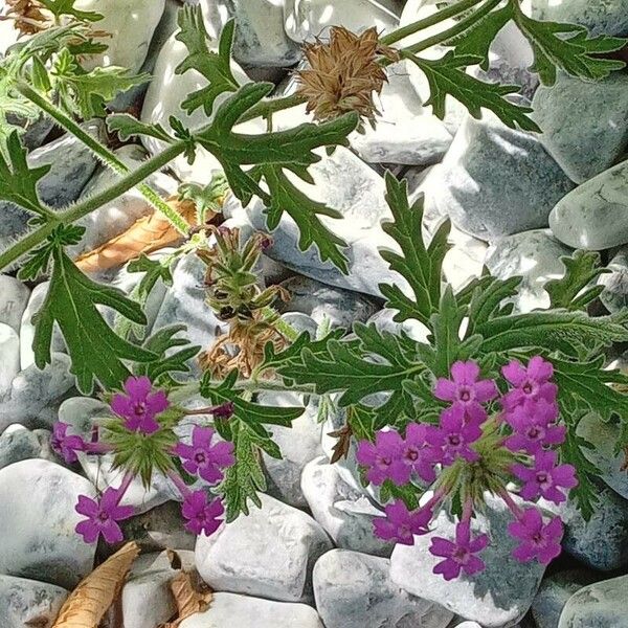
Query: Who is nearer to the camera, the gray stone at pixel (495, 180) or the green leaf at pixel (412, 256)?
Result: the green leaf
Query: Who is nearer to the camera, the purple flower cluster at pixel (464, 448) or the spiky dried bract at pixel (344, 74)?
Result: the purple flower cluster
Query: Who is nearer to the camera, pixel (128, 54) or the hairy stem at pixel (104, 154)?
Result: the hairy stem at pixel (104, 154)
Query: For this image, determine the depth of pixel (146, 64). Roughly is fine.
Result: 45 cm
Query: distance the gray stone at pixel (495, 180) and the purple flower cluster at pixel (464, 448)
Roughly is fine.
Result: 14 cm
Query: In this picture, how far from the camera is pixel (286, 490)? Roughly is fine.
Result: 41 cm
